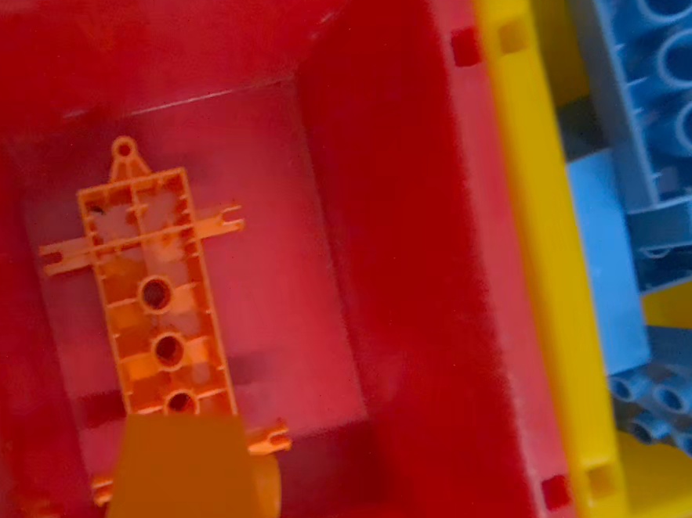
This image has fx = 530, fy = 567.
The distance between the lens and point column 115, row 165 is 14 cm.
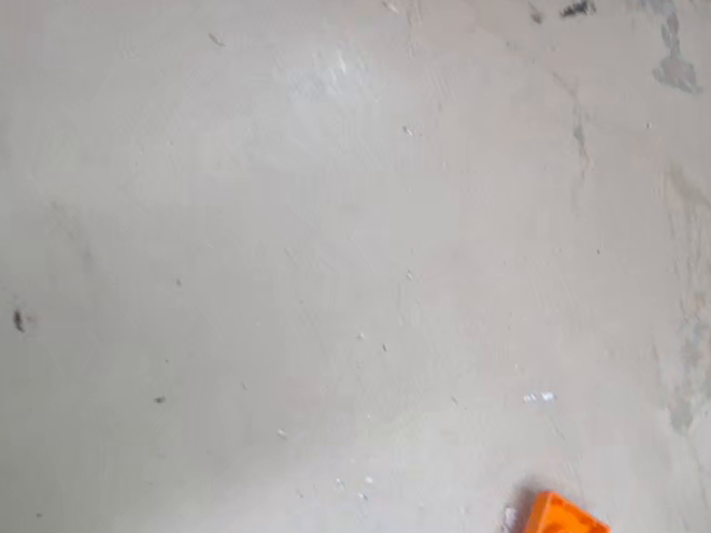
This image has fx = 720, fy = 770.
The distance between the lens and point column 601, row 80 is 35 cm.
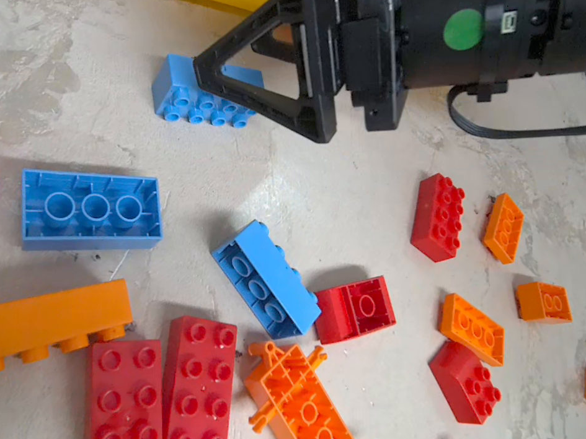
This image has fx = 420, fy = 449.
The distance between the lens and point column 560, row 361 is 43 cm.
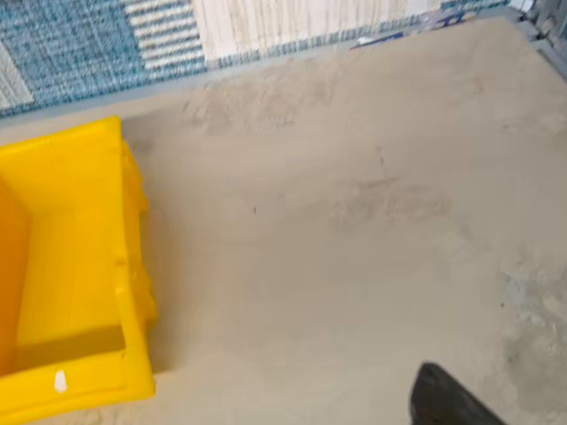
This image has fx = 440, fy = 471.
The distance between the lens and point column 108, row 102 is 47 cm.
